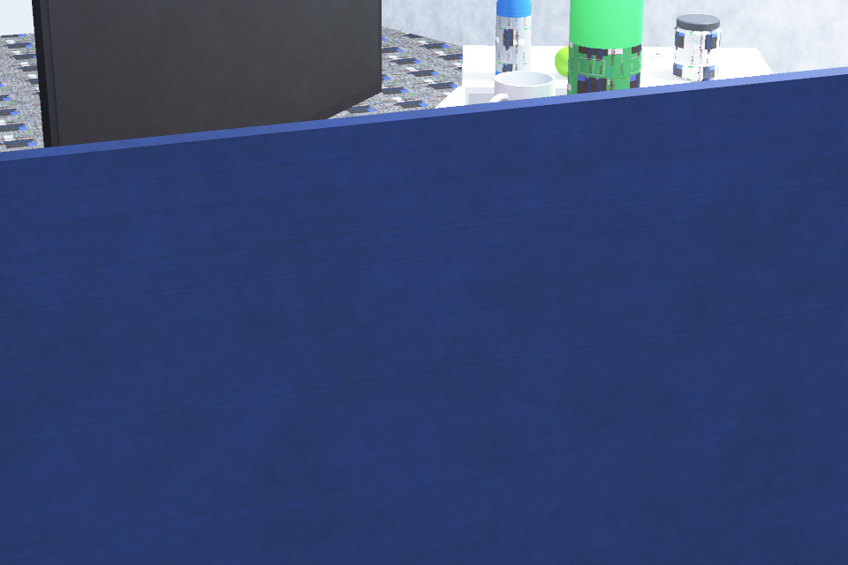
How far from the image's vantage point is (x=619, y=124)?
4.063ft

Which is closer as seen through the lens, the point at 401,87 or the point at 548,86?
the point at 548,86

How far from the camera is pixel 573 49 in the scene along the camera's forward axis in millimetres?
2004

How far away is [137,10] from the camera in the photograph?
140.6 centimetres

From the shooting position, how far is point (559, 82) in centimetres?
302.3

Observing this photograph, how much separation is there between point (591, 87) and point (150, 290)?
96.3 cm

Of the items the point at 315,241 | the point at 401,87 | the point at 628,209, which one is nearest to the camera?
the point at 315,241

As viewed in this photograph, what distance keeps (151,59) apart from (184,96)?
63mm

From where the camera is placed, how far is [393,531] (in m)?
1.292

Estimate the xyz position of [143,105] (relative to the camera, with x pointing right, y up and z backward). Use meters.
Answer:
(-0.240, 0.151, -1.437)

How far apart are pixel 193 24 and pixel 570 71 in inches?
25.90

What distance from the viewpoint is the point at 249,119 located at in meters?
1.594

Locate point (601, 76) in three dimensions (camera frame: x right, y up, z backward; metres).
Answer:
(0.210, 0.244, -1.991)

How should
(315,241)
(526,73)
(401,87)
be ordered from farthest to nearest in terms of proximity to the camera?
(401,87) > (526,73) > (315,241)

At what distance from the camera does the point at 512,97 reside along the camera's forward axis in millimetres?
2085

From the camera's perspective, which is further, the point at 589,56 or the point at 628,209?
the point at 589,56

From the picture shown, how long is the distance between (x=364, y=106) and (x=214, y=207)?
4.063 m

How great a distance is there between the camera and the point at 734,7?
5013 mm

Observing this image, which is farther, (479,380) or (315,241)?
(479,380)

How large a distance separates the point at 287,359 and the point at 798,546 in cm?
51.4

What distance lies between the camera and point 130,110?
1.421 m

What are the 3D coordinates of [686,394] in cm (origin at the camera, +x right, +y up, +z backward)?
(21.1, -9.0, -134.7)

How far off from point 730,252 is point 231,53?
512 millimetres
